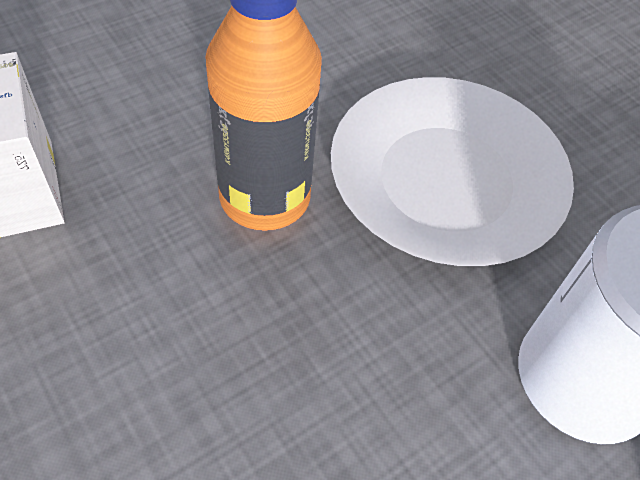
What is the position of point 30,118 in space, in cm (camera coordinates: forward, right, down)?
(36.6, -15.4, -6.5)

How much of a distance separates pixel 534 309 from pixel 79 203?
0.895ft

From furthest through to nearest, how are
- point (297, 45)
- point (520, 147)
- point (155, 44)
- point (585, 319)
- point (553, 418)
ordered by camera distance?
point (155, 44) → point (520, 147) → point (553, 418) → point (297, 45) → point (585, 319)

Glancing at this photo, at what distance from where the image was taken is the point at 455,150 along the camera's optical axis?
448 mm

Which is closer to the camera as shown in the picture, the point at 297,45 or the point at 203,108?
the point at 297,45

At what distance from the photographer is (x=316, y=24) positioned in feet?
1.688

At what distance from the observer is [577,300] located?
29.4 cm

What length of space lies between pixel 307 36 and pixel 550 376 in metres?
0.198

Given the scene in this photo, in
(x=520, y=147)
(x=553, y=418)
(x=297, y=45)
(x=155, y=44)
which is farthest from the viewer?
(x=155, y=44)

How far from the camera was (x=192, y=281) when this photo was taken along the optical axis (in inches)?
15.21

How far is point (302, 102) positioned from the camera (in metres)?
0.332

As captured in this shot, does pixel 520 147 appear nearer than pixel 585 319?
No

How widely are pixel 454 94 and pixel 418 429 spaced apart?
0.228 m

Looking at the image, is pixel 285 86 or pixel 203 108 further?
pixel 203 108

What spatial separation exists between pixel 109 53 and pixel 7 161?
163 millimetres

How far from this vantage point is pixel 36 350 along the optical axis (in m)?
0.358

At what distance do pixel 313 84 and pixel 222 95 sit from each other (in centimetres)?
4.4

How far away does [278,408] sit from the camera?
349 mm

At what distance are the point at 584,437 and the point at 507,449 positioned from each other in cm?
3.8

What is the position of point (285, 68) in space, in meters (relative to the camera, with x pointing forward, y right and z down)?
(0.315, -0.016, -0.078)

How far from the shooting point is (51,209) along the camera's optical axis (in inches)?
15.29

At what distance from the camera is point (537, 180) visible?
0.429m

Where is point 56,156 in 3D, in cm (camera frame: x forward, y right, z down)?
(43.0, -16.4, -5.2)
